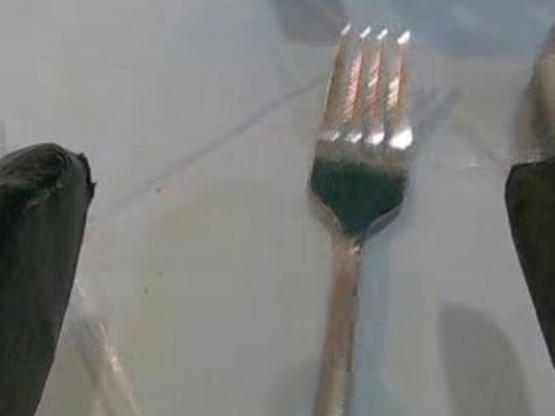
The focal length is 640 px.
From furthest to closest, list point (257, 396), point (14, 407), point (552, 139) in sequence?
point (552, 139) > point (257, 396) > point (14, 407)

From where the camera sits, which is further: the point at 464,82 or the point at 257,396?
the point at 464,82

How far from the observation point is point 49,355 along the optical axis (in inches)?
3.40

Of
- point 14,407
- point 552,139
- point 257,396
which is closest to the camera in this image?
point 14,407

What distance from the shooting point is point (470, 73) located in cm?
17.6

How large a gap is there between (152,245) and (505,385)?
77mm

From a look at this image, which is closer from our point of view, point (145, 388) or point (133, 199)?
point (145, 388)

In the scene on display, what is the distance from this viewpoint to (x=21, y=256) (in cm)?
7.2

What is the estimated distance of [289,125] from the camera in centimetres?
16.6

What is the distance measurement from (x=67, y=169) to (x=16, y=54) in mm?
120

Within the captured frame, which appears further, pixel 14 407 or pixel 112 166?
pixel 112 166

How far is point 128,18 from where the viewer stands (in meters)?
0.201

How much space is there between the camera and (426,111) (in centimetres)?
16.8

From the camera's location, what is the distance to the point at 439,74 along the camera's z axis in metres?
0.176

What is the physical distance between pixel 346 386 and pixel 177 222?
0.053m

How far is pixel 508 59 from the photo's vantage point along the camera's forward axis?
17.9 cm

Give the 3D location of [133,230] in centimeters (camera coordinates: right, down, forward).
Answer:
(-3.4, 0.5, 14.7)

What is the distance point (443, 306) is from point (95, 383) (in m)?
0.070

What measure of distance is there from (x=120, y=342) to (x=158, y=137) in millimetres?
58

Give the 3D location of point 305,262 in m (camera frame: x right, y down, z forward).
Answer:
(0.006, 0.011, 0.140)

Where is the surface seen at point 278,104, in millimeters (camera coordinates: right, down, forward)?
(0, -28, 171)

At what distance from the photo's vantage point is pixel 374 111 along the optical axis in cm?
16.7
